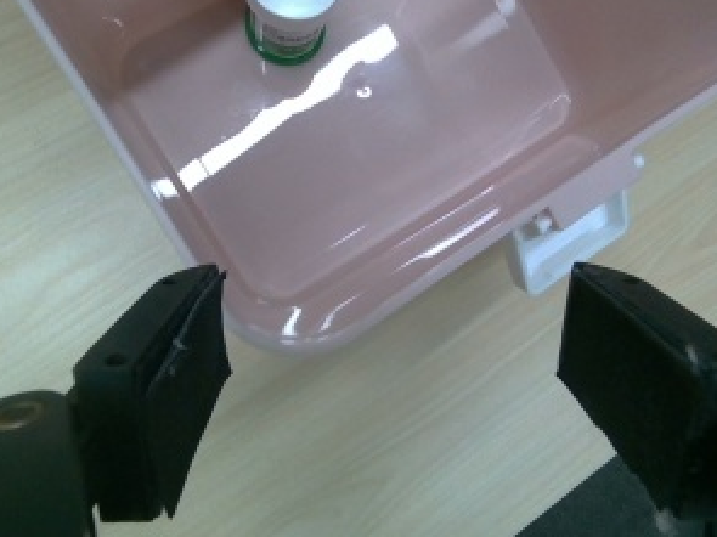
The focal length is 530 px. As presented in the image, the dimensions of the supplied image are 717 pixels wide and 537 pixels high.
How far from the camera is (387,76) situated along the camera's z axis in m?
0.270

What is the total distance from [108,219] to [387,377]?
157 millimetres

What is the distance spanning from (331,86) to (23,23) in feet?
0.473

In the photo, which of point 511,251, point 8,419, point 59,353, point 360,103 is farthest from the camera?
point 360,103

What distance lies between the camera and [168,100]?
0.247 meters

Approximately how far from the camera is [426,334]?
0.279 m

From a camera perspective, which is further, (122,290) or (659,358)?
(122,290)

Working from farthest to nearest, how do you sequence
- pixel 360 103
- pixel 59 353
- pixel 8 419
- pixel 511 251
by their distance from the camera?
pixel 360 103 > pixel 59 353 > pixel 511 251 > pixel 8 419

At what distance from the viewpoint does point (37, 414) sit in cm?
6.3

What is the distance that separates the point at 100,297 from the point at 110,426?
197mm

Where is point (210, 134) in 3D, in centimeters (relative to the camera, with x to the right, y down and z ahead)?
(-7.2, -6.4, 25.2)

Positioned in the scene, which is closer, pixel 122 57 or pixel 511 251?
pixel 511 251

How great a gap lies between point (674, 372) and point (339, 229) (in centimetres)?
20.4

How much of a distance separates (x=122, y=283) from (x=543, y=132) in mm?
231

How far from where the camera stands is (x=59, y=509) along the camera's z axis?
51 millimetres

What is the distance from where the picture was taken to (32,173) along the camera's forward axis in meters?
0.235

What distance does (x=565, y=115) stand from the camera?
0.291m

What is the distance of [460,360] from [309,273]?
94 millimetres

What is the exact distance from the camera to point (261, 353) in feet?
0.854

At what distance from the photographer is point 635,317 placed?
8.1 cm

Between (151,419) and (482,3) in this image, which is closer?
(151,419)

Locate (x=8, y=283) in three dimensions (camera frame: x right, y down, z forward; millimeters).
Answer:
(-159, 7, 234)

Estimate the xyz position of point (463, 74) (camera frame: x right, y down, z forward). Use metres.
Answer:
(0.055, -0.103, 0.279)
